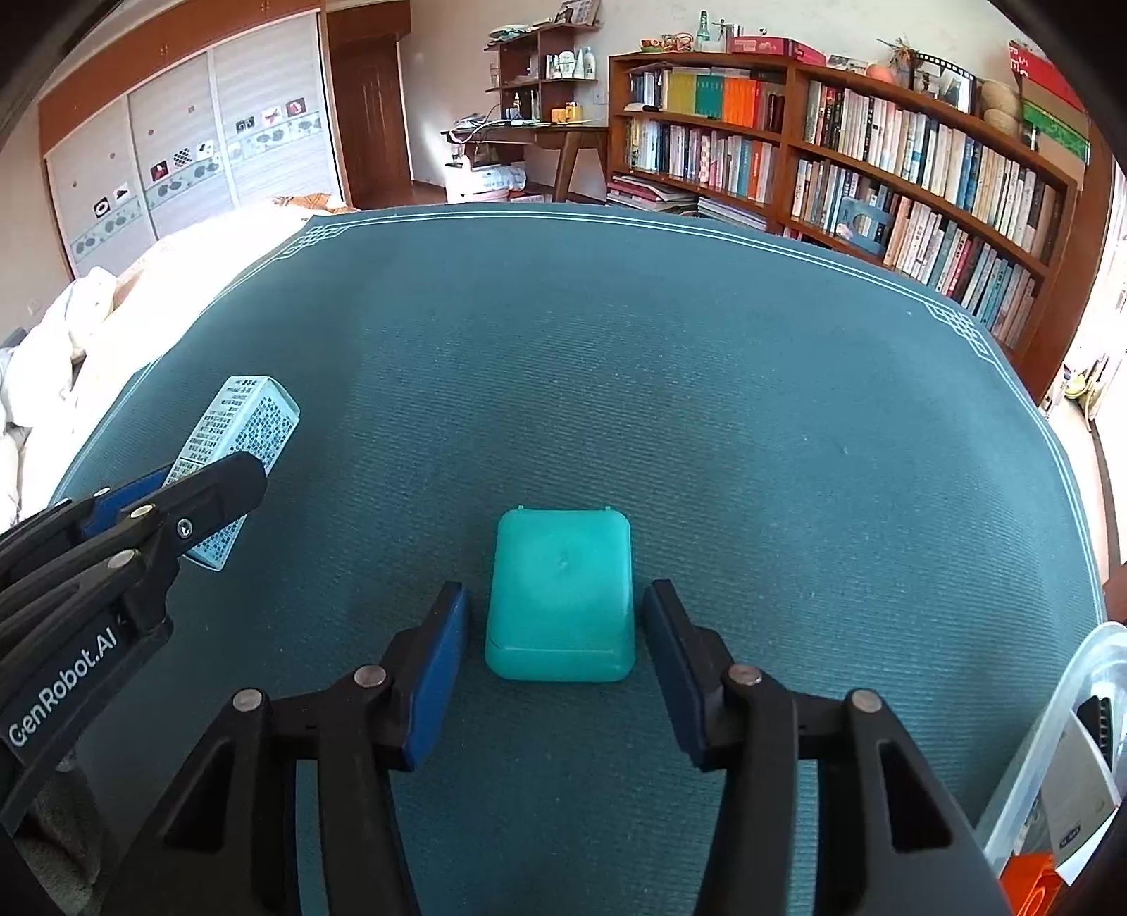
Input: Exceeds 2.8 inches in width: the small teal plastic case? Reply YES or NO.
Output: NO
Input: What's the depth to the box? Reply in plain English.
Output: The camera depth at the box is 4.4 inches.
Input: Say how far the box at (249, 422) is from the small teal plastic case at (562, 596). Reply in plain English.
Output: As the crow flies, the box to the small teal plastic case is 4.3 inches.
